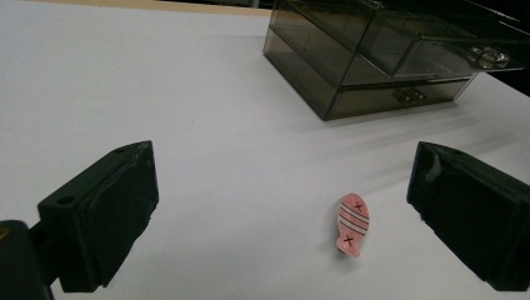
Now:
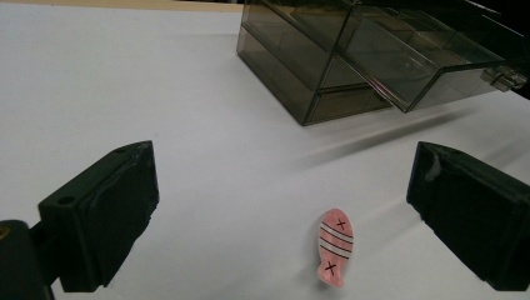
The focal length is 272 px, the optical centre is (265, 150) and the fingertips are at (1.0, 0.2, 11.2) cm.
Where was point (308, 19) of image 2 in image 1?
[333, 22]
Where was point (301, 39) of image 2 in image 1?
[326, 40]
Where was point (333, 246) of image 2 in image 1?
[351, 224]
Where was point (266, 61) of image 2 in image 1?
[292, 61]
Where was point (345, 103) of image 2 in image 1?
[365, 101]
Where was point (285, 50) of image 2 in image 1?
[310, 51]
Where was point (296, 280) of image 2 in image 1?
[317, 250]
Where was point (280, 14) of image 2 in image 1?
[308, 17]
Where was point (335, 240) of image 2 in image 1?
[353, 218]
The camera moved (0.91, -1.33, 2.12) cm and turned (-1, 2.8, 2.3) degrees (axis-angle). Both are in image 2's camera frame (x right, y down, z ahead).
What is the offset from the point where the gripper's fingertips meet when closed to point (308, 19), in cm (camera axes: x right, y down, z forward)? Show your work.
Same point in image 1: (333, 22)
Lens distortion: small
With the camera's turn undone = (333, 22) rotated by (1, -2.8, -2.3) degrees = (314, 15)
Shift in x = 314 - 308 = 6 px, too small to triangulate
Estimated depth ~ 20.8 cm
Right of the camera = (x - centre x) * depth / focal length = (308 - 265) * 20.8 / 272 = 3.3 cm
Down from the camera = (y - centre y) * depth / focal length = (19 - 150) * 20.8 / 272 = -10.0 cm
Offset = (right, down, depth) - fingertips = (3.3, -10.0, 20.8) - (1.0, 0.2, 11.2) = (2.3, -10.2, 9.6) cm
Between the fingers? no
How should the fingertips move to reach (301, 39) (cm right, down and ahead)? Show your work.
Same point in image 1: (326, 40)
Lens distortion: small
With the camera's turn undone = (326, 40) rotated by (1, -2.8, -2.3) degrees = (308, 33)
Shift in x = 308 - 301 = 7 px, too small to triangulate
Estimated depth ~ 21.8 cm
Right of the camera = (x - centre x) * depth / focal length = (301 - 265) * 21.8 / 272 = 2.9 cm
Down from the camera = (y - centre y) * depth / focal length = (39 - 150) * 21.8 / 272 = -8.9 cm
Offset = (right, down, depth) - fingertips = (2.9, -8.9, 21.8) - (1.0, 0.2, 11.2) = (1.9, -9.1, 10.6) cm
Between the fingers? no
